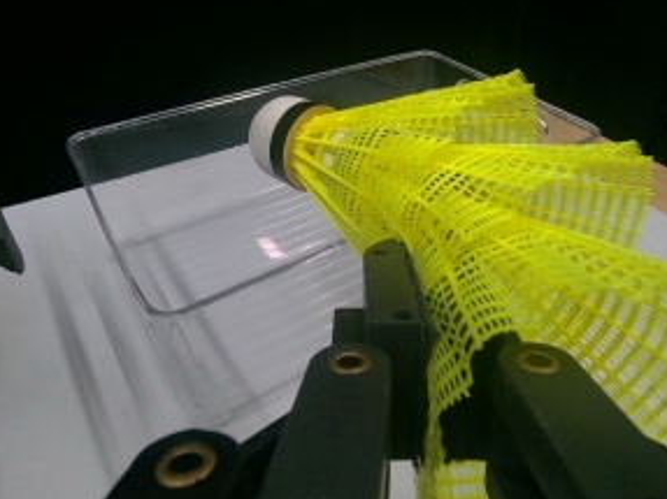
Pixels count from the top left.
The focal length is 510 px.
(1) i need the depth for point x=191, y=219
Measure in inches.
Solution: Point x=191, y=219 sits about 13.6in away.
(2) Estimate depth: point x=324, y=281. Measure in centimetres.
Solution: Its depth is about 25.4cm.
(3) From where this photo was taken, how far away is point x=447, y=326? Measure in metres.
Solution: I'd say 0.080m.
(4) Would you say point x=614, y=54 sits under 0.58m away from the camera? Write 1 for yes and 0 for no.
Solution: 0
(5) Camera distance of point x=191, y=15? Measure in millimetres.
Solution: Depth: 749mm.
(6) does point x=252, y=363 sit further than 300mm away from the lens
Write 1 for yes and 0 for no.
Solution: 0
